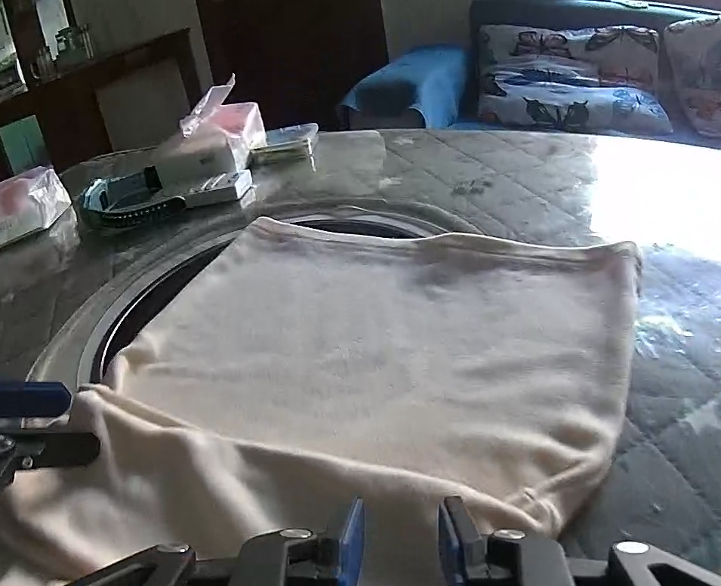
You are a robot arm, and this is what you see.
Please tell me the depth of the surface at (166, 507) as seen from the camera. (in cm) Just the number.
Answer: 21.1
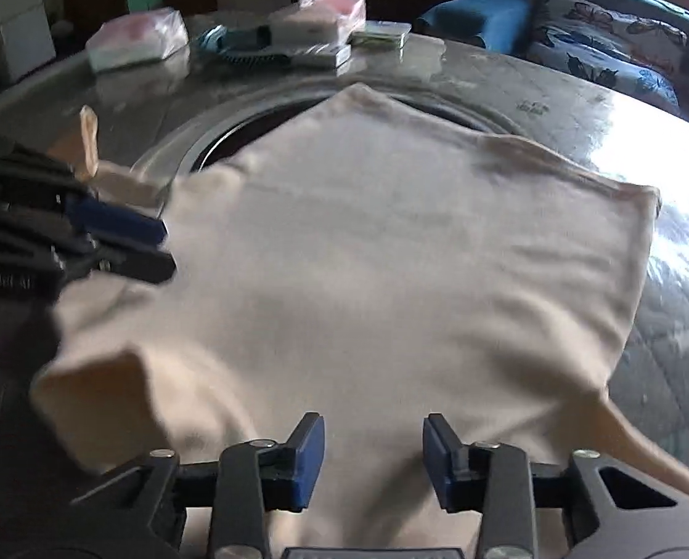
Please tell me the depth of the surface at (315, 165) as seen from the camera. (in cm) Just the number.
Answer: 31.9
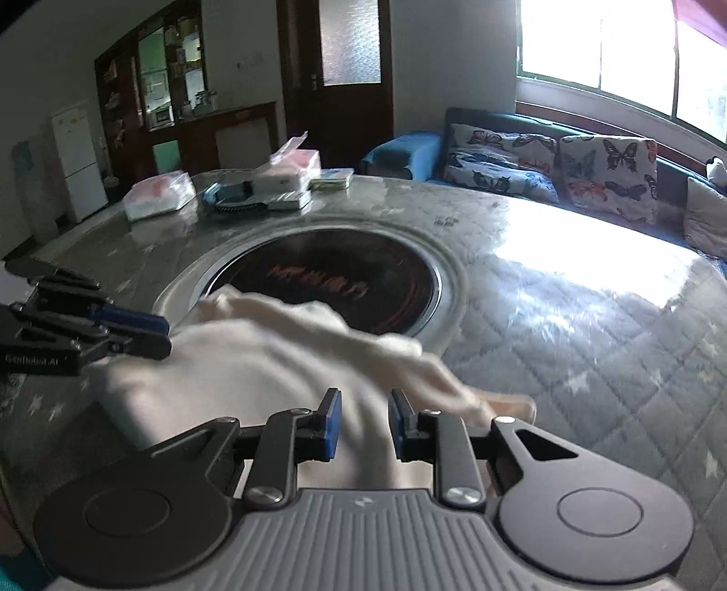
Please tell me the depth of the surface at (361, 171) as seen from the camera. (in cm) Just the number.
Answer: 139.6
